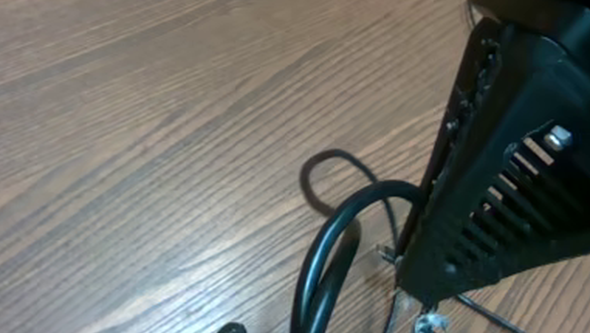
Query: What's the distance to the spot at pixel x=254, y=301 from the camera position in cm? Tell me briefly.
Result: Estimated at 35.6 cm.
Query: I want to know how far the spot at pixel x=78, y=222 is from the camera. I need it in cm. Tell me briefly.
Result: 36.8 cm.
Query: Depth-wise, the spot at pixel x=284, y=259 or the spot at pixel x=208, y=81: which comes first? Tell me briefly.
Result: The spot at pixel x=284, y=259, I think.
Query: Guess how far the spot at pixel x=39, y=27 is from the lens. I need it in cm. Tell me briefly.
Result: The camera is 46.2 cm from the spot at pixel x=39, y=27.
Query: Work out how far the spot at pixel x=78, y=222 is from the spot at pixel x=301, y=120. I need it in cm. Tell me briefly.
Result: 19.7 cm or so.
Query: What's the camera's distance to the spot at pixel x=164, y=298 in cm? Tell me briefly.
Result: 34.8 cm or so.
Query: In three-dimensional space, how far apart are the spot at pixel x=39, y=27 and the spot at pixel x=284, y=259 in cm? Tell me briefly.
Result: Just about 30.1 cm.
